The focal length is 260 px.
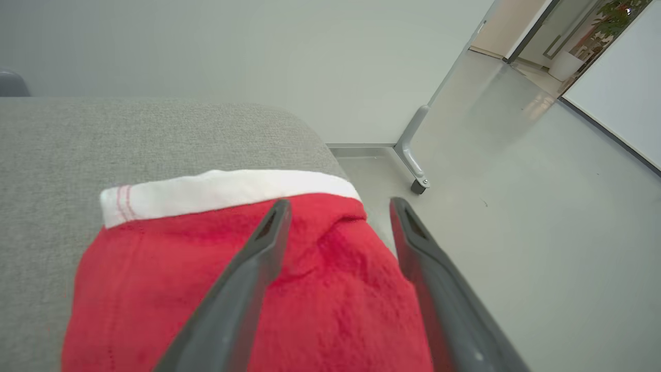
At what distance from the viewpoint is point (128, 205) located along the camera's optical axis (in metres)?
0.13

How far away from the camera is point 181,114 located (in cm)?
26.4

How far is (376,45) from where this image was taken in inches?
24.09

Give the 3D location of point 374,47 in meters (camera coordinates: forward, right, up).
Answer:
(0.614, 0.107, 0.332)

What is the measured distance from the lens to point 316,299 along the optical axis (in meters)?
0.15

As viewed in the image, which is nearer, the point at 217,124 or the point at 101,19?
the point at 217,124

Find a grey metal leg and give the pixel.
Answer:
(411,155)

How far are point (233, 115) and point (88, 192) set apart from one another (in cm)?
16.0

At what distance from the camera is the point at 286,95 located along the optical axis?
2.024ft

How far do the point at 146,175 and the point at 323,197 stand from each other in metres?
0.14

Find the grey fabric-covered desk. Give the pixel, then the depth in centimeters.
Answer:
(62,139), 19.3 centimeters

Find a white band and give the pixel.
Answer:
(217, 191)

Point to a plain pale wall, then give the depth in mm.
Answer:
[258, 46], 510 mm

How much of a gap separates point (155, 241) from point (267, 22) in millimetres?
494

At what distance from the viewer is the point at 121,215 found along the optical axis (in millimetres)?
128

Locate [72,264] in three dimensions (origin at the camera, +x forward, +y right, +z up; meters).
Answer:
(0.139, -0.147, -0.045)

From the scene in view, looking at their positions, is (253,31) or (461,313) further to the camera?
(253,31)

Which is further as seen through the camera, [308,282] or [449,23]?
[449,23]

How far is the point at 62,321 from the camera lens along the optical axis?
0.12 meters

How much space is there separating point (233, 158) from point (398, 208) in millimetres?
188

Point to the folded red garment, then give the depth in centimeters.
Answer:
[154,268], 11.7 centimeters

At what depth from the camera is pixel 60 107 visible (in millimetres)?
219
